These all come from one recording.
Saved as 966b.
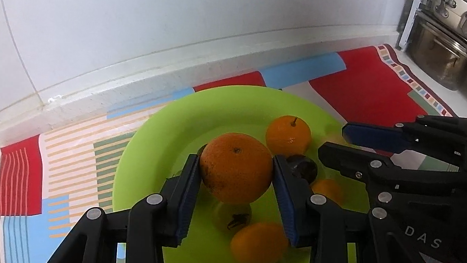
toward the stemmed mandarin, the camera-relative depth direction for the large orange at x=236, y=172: farther
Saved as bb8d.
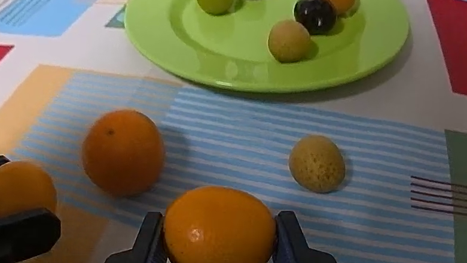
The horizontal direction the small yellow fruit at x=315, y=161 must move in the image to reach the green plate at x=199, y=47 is left.
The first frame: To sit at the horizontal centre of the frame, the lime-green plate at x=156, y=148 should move right.
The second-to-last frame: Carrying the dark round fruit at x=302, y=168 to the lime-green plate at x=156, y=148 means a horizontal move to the left in the frame.
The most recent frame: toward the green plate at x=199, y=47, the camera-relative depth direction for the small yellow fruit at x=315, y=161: farther
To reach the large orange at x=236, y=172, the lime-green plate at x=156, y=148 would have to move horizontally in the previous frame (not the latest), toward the right.
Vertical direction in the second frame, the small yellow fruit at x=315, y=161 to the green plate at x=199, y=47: up.
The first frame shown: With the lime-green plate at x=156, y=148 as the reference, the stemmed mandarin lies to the right in the picture.
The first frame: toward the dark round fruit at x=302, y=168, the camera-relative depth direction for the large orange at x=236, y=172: farther
